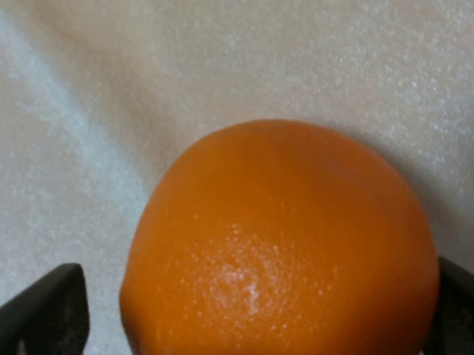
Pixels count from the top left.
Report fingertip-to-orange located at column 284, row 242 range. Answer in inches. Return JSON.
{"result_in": 1.4}
